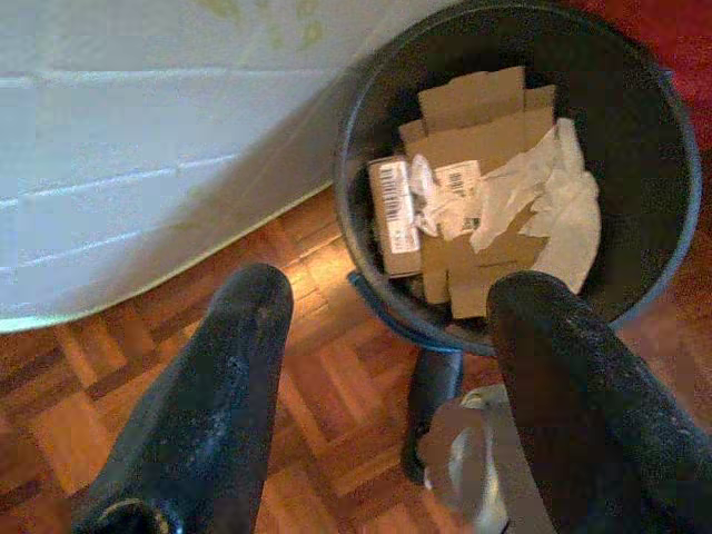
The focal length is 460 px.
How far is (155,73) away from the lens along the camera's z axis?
23.3cm

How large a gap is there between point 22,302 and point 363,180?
1.095 feet

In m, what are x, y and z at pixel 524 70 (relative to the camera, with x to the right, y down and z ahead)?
(0.159, -0.181, 0.414)

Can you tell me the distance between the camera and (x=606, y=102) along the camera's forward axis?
1.293 ft

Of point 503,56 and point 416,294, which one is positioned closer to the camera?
point 503,56

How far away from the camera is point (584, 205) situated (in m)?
0.44

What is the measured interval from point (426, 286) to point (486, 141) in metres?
0.17

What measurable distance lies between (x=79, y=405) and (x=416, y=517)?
507mm

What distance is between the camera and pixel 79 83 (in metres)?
0.21

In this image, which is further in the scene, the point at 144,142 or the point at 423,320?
the point at 423,320

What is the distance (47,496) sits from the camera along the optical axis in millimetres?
636

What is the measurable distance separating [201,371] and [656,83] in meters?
0.42

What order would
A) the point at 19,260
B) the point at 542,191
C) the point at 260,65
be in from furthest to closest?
the point at 542,191 → the point at 19,260 → the point at 260,65

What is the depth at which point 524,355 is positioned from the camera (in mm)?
87

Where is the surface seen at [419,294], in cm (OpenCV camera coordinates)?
(6.9, 3.2, 47.7)

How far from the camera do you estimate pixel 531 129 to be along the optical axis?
0.46 metres

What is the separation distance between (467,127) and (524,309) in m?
0.41

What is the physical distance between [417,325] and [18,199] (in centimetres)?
28.5

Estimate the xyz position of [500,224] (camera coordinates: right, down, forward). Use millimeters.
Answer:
(157, -44, 481)

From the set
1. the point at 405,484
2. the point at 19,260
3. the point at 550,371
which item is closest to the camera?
the point at 550,371

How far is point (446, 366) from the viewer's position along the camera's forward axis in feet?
1.95

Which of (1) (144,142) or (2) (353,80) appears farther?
(2) (353,80)

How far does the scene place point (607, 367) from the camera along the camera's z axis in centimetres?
6.6
